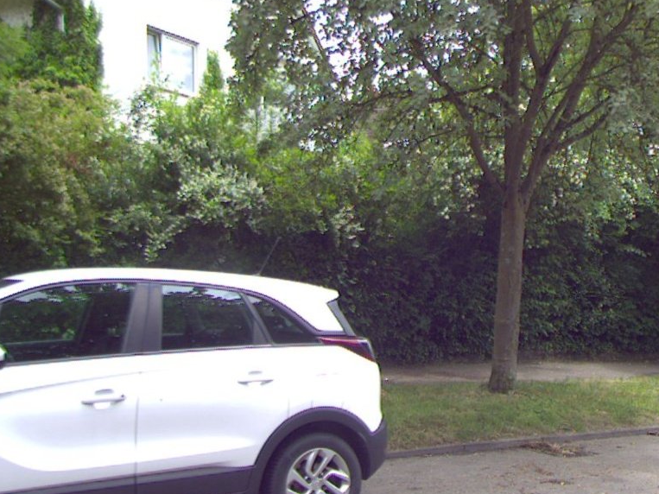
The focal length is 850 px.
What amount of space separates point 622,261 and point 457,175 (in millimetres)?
4678

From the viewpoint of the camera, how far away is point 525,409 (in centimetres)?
907

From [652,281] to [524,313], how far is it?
131 inches

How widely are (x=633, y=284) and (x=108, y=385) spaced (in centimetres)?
1366

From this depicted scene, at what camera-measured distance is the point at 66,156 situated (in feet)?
38.0

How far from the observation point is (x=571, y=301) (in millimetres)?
15563

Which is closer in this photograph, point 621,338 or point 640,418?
point 640,418

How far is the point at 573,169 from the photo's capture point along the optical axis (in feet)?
45.0

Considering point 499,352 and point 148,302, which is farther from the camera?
point 499,352

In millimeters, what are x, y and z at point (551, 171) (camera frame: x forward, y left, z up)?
(12937, -3411, 1103)

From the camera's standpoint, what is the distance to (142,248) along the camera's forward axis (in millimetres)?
11817

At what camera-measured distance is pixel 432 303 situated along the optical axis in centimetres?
1379

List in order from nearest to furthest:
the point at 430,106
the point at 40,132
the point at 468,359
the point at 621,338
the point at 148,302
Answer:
1. the point at 148,302
2. the point at 40,132
3. the point at 430,106
4. the point at 468,359
5. the point at 621,338

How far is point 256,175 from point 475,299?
4.34 meters

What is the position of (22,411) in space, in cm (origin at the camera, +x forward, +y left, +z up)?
(444, 158, -82)

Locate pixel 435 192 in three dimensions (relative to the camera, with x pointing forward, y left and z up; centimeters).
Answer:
(1332, -168, 82)

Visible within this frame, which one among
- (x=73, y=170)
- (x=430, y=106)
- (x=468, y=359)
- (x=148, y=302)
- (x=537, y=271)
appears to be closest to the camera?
(x=148, y=302)

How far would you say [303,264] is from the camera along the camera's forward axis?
12.8 m

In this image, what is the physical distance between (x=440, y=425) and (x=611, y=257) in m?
9.12

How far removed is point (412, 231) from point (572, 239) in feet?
10.7

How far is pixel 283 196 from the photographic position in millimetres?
12745

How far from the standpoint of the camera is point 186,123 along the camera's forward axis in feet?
41.4
